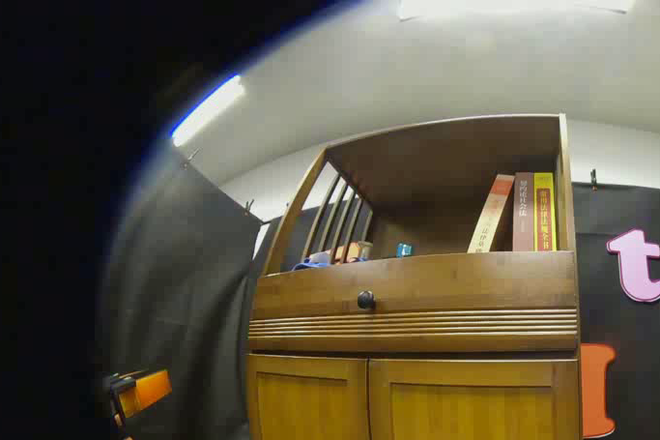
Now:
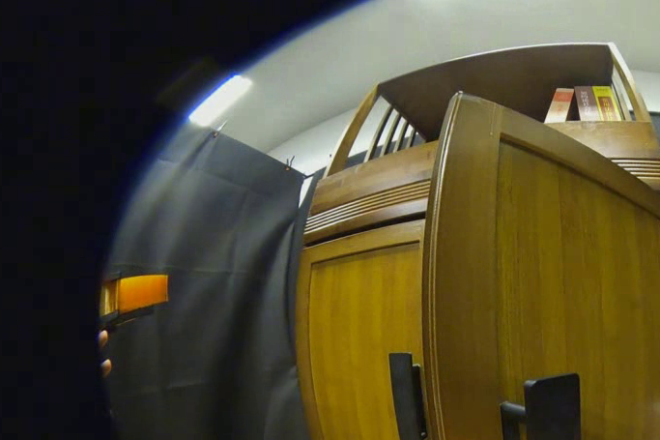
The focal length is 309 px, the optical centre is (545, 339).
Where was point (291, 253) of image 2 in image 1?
[243, 312]
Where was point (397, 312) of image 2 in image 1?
[333, 437]
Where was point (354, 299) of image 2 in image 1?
[296, 416]
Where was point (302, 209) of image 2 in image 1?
[256, 263]
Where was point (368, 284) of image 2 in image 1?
[308, 406]
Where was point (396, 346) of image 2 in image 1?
out of view
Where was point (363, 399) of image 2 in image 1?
out of view
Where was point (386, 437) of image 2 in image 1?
out of view
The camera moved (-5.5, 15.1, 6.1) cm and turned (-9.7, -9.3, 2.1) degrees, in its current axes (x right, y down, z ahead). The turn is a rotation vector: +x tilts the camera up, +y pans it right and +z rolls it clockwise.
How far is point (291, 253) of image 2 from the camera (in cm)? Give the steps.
Same point in image 1: (243, 312)
Lens distortion: too large to triangulate
Estimated depth ≈ 87.5 cm
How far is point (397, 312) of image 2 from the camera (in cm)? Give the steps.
Same point in image 1: (333, 437)
Lens distortion: too large to triangulate
Estimated depth ≈ 37.5 cm
